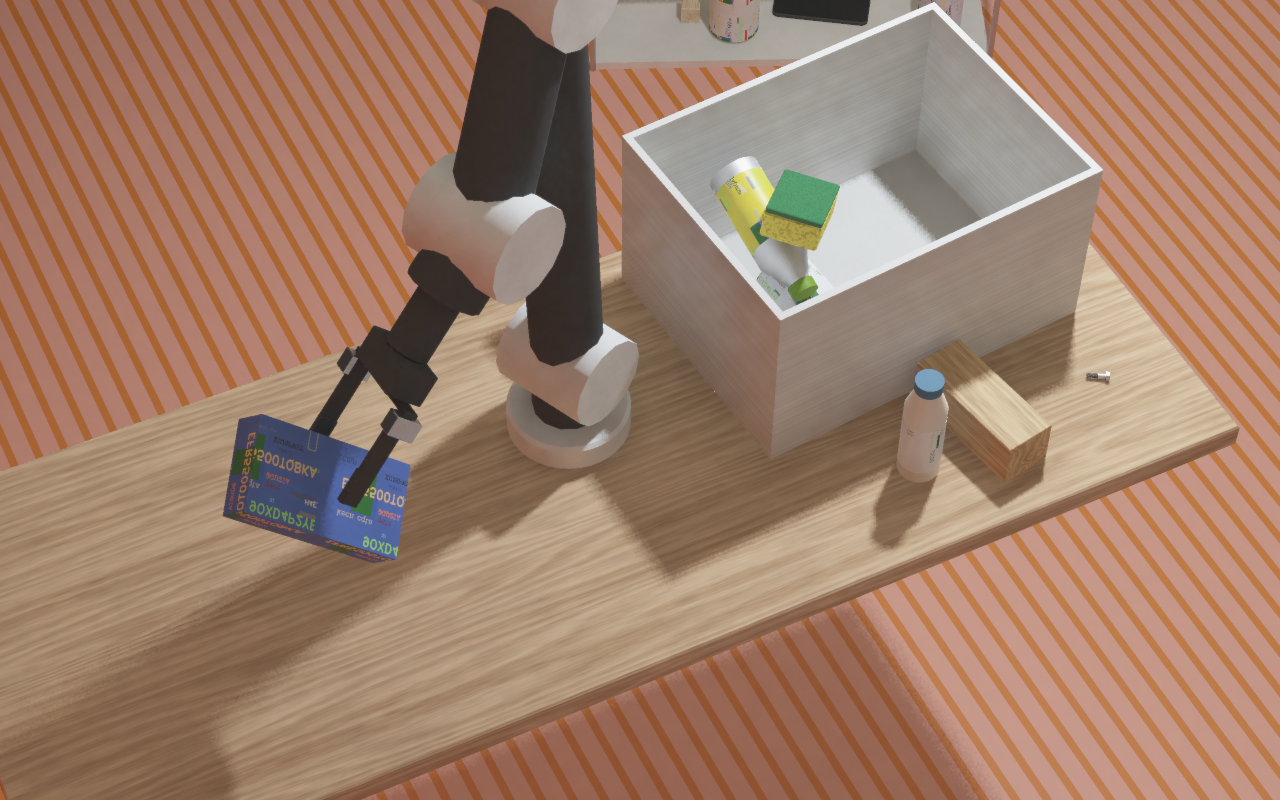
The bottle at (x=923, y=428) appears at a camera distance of 2.77 metres.
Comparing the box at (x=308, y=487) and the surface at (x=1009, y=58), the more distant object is the surface at (x=1009, y=58).
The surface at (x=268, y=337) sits 4.11 metres from the camera.
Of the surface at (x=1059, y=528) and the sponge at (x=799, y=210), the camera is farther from the surface at (x=1059, y=528).
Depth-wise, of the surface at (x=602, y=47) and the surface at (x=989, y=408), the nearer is the surface at (x=989, y=408).
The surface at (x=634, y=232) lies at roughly 2.93 metres from the camera.
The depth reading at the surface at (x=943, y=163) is 3.10 metres.
